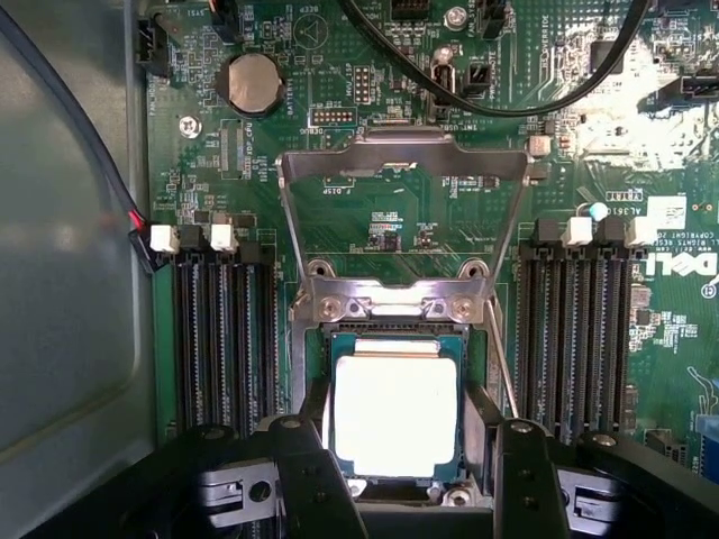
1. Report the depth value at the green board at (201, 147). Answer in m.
0.162 m
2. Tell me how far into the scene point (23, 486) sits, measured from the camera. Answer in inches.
4.4 in
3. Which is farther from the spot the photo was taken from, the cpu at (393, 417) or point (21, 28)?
the cpu at (393, 417)
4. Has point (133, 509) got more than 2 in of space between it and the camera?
yes
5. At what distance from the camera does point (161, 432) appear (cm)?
17.0 cm
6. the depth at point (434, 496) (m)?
0.161 m
